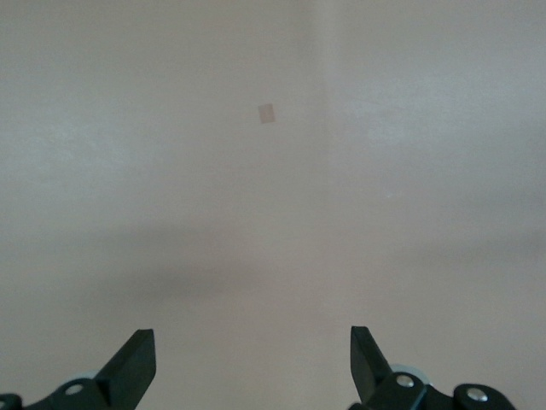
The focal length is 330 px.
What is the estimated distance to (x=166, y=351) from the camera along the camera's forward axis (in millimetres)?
598

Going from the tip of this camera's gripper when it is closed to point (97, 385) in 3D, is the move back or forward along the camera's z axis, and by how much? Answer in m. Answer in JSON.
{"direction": "back", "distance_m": 0.055}

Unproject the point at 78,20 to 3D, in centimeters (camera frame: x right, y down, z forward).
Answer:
(-31.2, -29.7, 51.7)

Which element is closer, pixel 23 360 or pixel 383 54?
pixel 383 54

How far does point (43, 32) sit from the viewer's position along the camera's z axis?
520 millimetres

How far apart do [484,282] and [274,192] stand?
1.309ft

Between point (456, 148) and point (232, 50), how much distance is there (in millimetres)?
397

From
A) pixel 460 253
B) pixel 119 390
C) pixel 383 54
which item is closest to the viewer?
pixel 119 390

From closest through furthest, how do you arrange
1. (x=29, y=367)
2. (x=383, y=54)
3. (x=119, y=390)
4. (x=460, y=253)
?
(x=119, y=390) → (x=383, y=54) → (x=460, y=253) → (x=29, y=367)

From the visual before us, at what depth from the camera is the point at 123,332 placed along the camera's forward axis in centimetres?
59.4

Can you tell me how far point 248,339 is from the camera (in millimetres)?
594

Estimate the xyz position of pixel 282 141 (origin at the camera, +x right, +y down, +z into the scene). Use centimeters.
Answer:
(1.2, -11.0, 54.2)

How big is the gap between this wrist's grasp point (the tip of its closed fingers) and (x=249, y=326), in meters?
0.452

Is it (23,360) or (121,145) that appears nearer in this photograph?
(121,145)

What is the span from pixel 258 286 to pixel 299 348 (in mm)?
140

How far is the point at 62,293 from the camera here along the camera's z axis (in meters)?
0.583

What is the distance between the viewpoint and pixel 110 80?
53.0cm

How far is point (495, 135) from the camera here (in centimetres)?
53.7

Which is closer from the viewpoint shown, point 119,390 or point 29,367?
point 119,390

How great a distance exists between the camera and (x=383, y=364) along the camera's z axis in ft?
0.381

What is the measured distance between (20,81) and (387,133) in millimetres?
603

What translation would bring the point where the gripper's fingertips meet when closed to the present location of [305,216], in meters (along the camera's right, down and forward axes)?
(0.061, -0.049, 0.395)

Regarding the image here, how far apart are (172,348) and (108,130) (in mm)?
396

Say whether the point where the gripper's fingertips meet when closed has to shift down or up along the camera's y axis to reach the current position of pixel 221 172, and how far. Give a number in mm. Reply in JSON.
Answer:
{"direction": "up", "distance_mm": 122}

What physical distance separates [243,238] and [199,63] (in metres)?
0.294

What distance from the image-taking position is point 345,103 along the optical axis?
1.747ft

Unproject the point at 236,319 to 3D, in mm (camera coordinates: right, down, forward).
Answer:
(-69, 198, 588)
